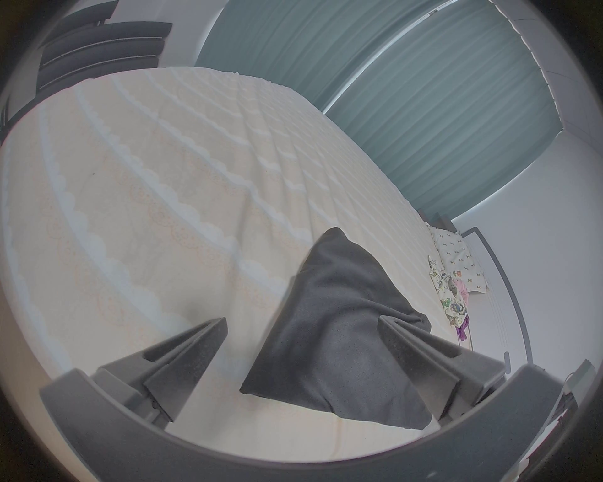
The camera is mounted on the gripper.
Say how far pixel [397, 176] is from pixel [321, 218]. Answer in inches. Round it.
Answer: The distance is about 63in.
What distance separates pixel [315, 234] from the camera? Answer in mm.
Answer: Depth: 217mm.
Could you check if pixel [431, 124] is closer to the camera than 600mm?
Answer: no
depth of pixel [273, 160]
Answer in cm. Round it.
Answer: It's 24cm away.
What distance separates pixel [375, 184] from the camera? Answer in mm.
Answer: That's 662mm.
